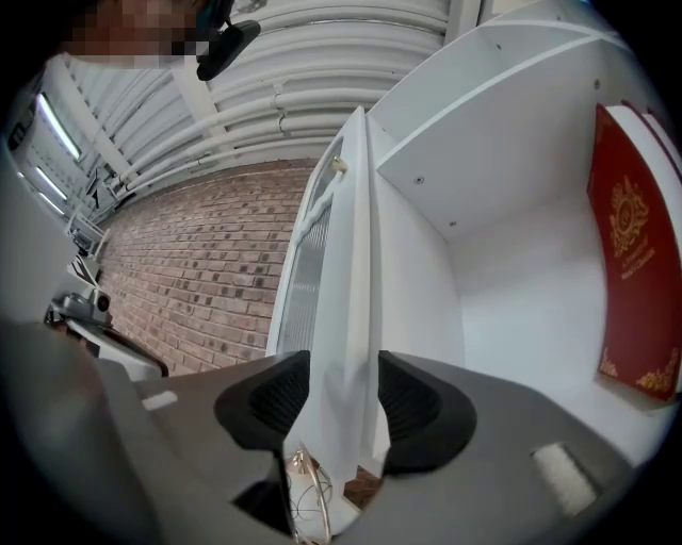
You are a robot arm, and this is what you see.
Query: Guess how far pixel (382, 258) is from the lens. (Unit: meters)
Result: 0.145 meters
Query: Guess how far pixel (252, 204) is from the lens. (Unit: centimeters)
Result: 86.3 centimeters
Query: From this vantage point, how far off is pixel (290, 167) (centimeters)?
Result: 102.8 centimeters
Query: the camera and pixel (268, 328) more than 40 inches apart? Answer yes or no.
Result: no
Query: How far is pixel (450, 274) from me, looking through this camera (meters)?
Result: 0.267 meters
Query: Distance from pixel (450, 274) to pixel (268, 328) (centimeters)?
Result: 61.4 centimeters
